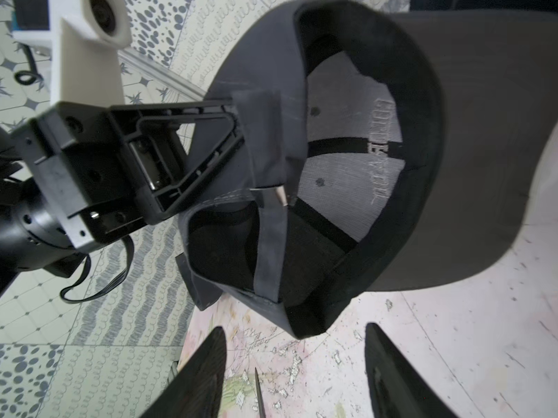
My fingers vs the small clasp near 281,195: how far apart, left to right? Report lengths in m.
left: 0.007 meters
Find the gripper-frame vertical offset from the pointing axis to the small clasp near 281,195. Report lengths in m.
up: 0.034 meters
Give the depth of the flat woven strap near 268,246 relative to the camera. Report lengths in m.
0.143 meters
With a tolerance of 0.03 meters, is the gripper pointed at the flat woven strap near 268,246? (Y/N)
Y
